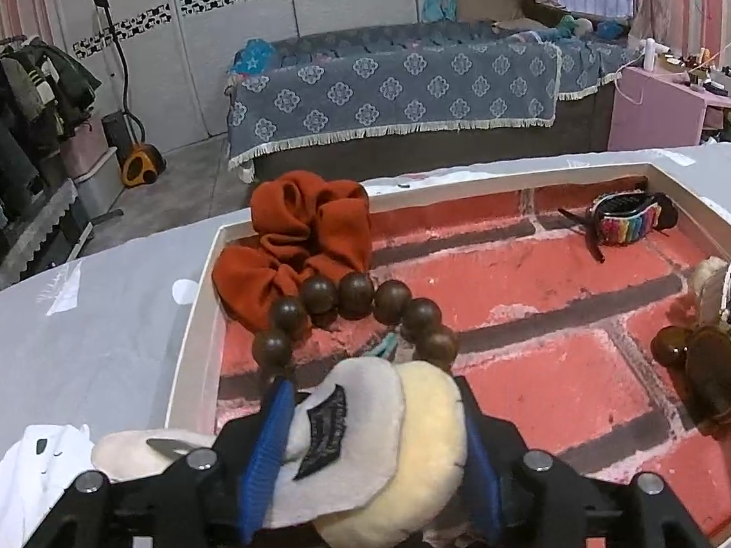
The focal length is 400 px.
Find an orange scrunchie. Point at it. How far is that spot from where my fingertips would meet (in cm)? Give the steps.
Where the fingertips would meet: pixel (365, 383), depth ~ 13.1 cm
Orange scrunchie: pixel (309, 222), depth ~ 21.9 cm
Ahead = object depth - fingertip depth = 21.9 - 13.1 = 8.8 cm
Right of the fingertips ~ -3.2 cm
Down from the fingertips ~ -6.7 cm
Straight-line distance = sqrt(ahead**2 + right**2 + down**2) = sqrt(8.8**2 + (-3.2)**2 + (-6.7)**2) = 11.5 cm
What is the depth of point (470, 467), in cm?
8.3
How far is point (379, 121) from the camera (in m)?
1.322
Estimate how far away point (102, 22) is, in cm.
213.3
